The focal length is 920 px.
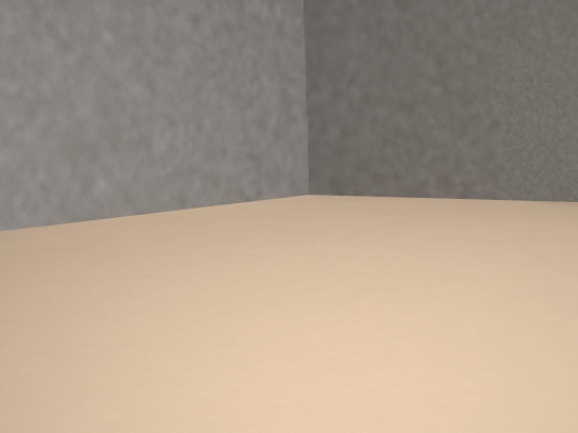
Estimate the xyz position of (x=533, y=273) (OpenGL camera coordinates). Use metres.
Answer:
(0.66, -0.15, -2.58)

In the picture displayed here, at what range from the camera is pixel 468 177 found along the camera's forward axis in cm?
509

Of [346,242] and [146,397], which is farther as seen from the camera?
[346,242]

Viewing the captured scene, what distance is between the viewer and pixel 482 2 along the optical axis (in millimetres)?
4907

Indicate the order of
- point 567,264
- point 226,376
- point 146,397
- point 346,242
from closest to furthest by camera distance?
point 146,397, point 226,376, point 567,264, point 346,242

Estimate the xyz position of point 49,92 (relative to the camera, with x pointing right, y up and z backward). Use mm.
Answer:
(-1111, 565, -4283)

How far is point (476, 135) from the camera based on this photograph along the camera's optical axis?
5.03m

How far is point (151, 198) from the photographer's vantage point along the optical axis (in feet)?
15.8

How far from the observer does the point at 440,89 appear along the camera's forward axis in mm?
5139

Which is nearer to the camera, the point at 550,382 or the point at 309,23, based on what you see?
the point at 550,382

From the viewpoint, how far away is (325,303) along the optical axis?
7.41ft

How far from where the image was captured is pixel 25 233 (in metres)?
4.03

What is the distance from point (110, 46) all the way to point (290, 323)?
112 inches

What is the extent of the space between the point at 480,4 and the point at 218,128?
1.60 m

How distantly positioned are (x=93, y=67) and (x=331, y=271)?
87.1 inches

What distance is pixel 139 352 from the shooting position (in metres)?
1.84

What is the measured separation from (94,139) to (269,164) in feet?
4.28

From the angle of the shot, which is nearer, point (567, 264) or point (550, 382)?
point (550, 382)

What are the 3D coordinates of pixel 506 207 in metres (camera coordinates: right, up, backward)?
(1.04, 0.04, -4.52)

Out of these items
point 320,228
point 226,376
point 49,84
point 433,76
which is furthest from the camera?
point 433,76

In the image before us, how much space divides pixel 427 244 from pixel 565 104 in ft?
5.95

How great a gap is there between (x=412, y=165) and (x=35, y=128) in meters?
2.14

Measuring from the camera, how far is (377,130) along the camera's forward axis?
5.43 m
